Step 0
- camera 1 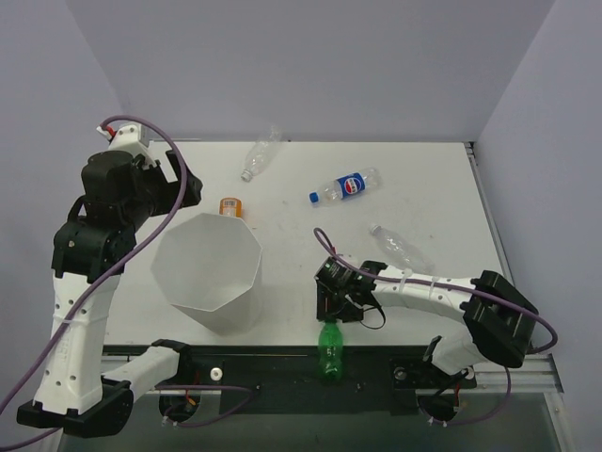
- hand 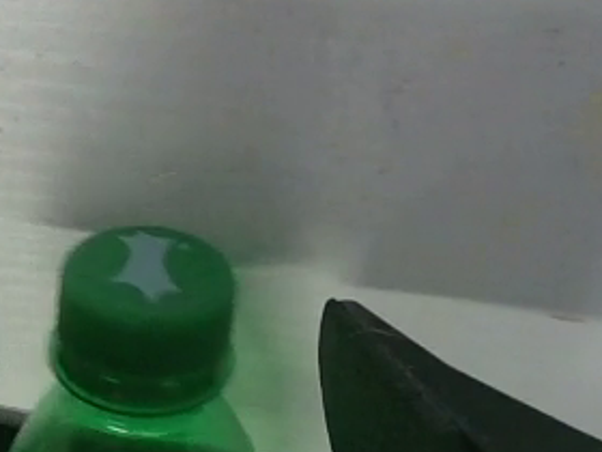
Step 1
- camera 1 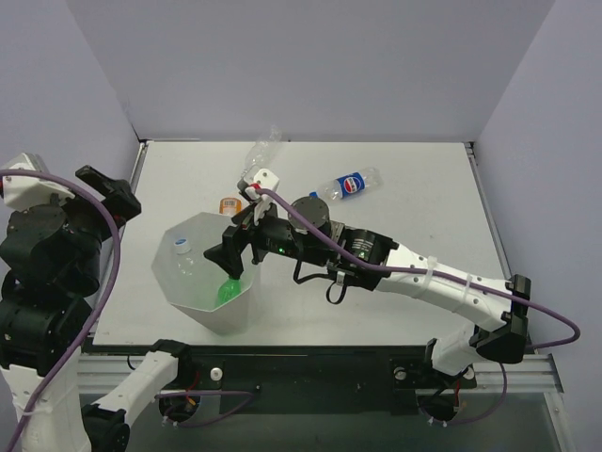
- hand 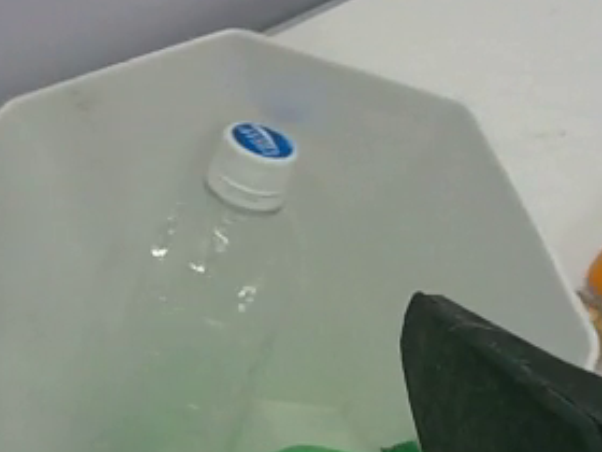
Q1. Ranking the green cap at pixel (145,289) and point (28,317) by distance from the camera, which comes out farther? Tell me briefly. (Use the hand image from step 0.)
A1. Farther: point (28,317)

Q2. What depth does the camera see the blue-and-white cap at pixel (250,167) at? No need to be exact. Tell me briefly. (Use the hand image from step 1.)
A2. It's 35 cm away.

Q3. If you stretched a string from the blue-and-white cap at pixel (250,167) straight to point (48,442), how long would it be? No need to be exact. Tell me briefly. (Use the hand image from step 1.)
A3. About 15 cm apart.

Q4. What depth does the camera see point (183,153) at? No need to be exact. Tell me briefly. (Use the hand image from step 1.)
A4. Roughly 34 cm from the viewpoint.

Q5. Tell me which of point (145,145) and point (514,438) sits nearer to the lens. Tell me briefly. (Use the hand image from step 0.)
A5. Point (514,438) is closest.

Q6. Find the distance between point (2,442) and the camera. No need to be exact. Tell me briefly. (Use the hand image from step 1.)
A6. Around 33 cm.

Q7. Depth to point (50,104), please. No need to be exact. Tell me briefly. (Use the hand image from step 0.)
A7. Maybe 15 cm.

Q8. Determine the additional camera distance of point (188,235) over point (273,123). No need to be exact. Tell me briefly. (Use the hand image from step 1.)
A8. That's about 5 cm.

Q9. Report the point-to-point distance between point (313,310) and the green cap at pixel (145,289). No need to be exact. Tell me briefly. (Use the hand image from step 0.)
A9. It's about 4 cm.

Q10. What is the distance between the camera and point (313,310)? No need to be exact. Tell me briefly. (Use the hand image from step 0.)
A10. It's 17 cm away.

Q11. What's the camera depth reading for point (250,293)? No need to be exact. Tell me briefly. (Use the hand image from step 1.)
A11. 41 cm, roughly.

